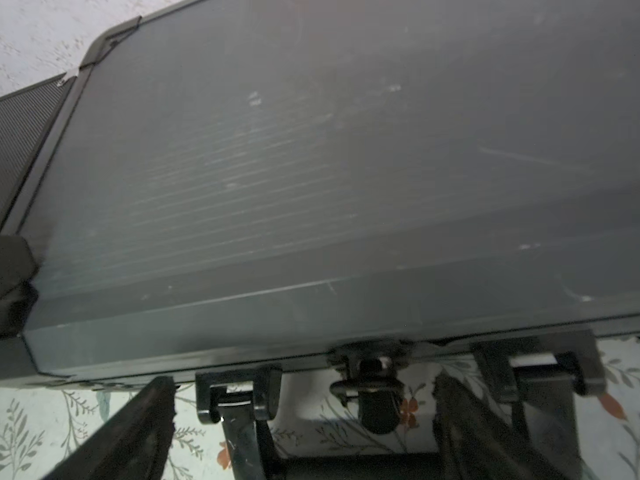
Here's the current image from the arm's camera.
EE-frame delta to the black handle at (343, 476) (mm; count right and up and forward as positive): [+15, -55, +5]
